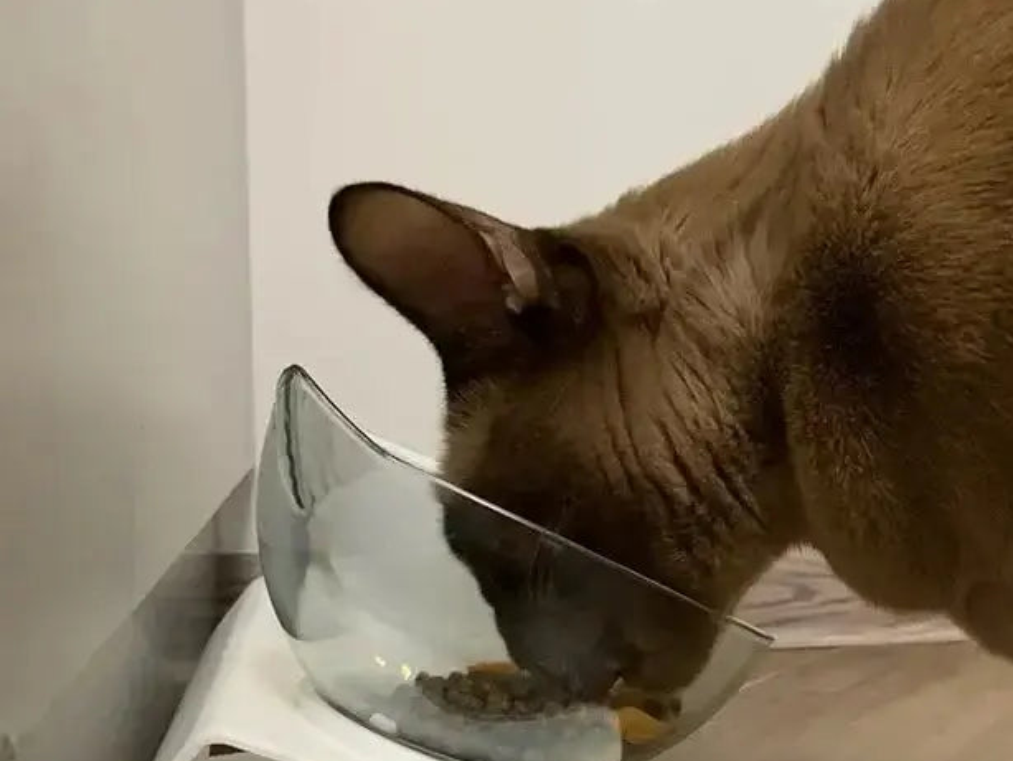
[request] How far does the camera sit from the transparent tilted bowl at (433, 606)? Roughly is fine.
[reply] 57 centimeters.
